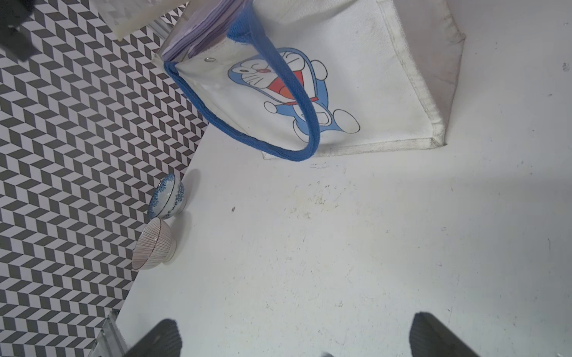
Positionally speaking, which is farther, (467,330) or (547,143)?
(547,143)

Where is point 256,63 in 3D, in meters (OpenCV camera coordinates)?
(-0.031, -0.112, 0.271)

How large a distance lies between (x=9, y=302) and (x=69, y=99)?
1.375 ft

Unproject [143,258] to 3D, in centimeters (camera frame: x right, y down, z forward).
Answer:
(-31.4, 16.6, 55.0)

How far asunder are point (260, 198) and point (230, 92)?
183 millimetres

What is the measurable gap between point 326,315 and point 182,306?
0.958 ft

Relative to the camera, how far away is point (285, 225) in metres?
0.384

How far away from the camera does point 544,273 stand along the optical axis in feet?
0.639

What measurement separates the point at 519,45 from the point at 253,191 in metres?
0.396

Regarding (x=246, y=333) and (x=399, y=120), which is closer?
(x=399, y=120)

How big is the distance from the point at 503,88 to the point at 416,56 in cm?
12.1

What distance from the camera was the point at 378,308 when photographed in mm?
253

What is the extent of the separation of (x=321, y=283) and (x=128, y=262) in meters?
0.590

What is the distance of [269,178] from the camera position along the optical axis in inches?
18.15

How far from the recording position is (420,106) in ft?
0.868

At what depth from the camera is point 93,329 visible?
0.610 meters

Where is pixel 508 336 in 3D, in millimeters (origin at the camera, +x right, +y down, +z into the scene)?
(162, 109, 190)

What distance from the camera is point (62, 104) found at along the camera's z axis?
1.855 feet

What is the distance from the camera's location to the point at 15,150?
0.511 m

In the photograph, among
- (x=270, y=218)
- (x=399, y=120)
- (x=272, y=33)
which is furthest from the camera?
(x=270, y=218)

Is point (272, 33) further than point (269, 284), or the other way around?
point (269, 284)

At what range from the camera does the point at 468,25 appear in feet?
1.145

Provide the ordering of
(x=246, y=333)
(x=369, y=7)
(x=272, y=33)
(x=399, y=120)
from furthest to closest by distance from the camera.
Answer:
(x=246, y=333) → (x=399, y=120) → (x=272, y=33) → (x=369, y=7)
